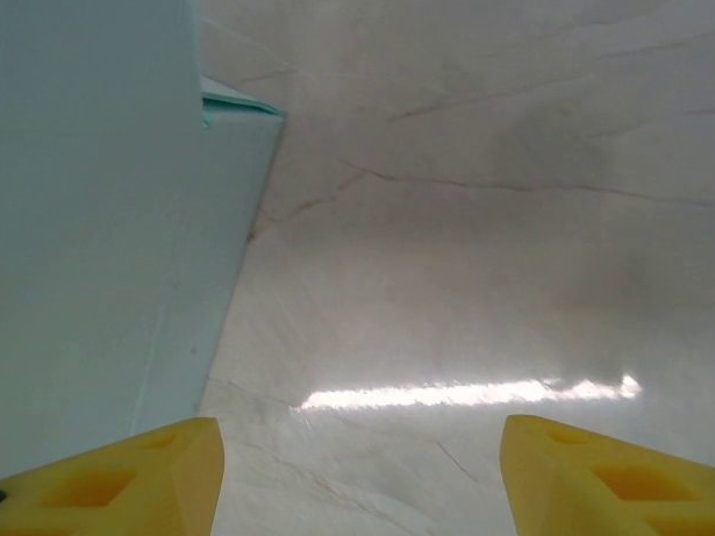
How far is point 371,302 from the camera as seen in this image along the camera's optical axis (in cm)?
14.1

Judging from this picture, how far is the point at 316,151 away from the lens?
13.6 centimetres

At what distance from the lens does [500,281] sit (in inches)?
4.94

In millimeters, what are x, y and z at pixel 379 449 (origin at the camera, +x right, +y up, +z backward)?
(7, -60, -152)

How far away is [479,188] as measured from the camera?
4.80 inches

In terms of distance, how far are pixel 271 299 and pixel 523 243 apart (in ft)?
0.268

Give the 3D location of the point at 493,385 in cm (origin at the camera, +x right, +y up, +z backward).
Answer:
(4.0, -3.4, -13.3)

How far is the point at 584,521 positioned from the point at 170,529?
0.060 m

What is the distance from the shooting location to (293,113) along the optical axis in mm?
136

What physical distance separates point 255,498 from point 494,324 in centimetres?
11.9

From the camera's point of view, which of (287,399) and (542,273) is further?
(287,399)

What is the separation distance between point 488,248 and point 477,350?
3.0 cm

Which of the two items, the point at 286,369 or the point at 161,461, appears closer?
the point at 161,461

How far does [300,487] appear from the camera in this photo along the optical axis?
0.168m

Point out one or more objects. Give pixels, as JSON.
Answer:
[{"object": "box wall", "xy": [91, 220]}]

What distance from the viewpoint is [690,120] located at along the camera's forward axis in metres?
0.102

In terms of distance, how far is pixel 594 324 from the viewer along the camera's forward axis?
119mm

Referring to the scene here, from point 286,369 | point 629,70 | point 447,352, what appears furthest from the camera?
point 286,369
